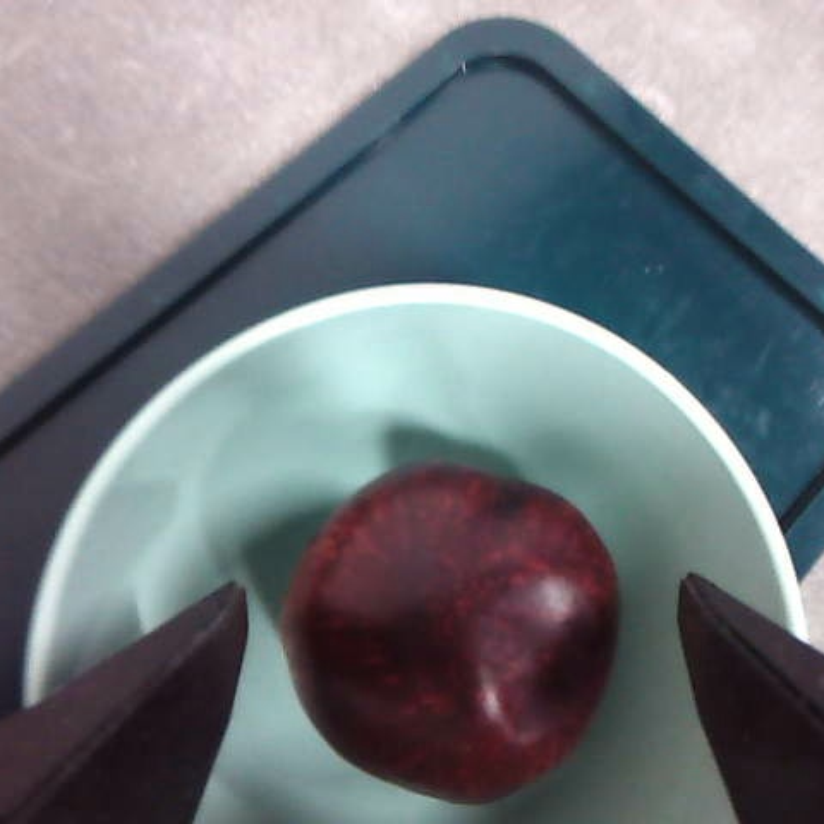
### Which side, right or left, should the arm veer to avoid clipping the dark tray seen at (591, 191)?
Left

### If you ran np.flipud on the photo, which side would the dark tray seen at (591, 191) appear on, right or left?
Right

